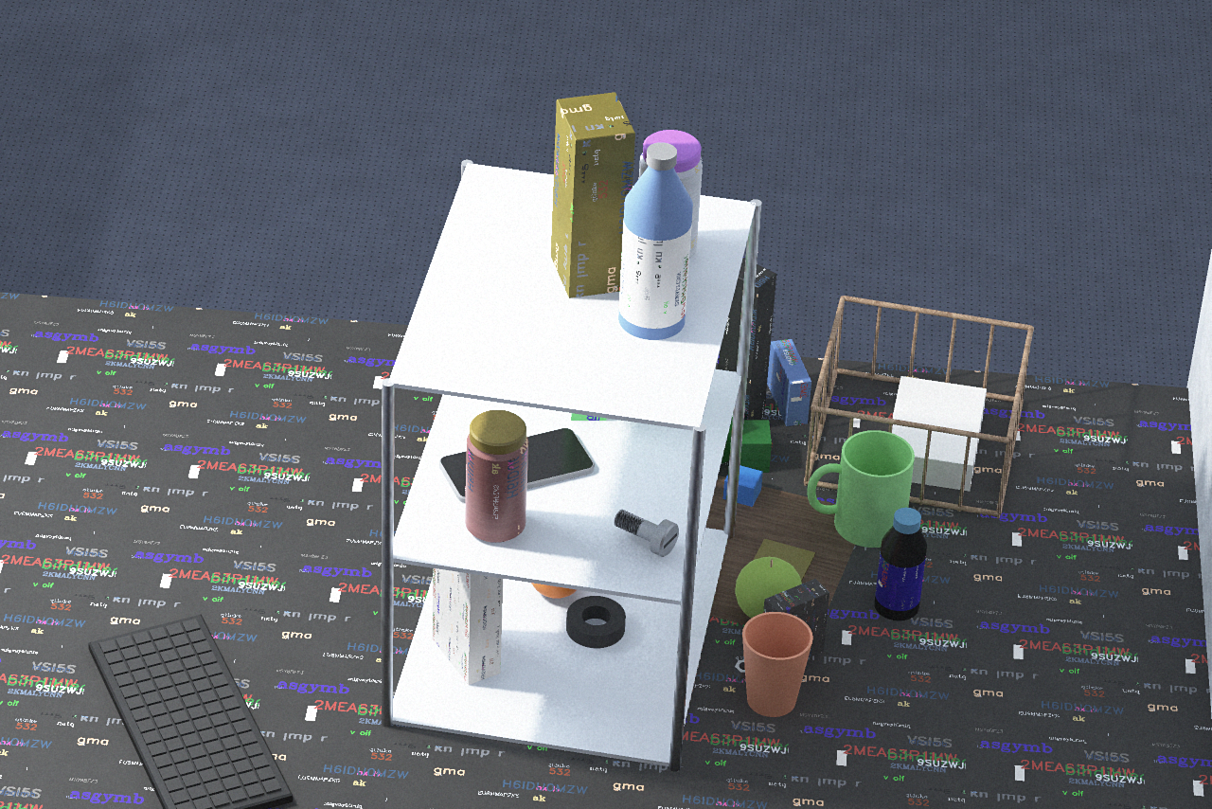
The camera is separated from the box at (x=789, y=382) by 4.35 m.
The camera is separated from the surface at (x=543, y=709) by 3.99 m.
The camera is separated from the surface at (x=753, y=75) by 6.37 m.
The camera is separated from the surface at (x=497, y=461) by 3.77 m.
The camera is separated from the surface at (x=652, y=459) by 3.96 m.
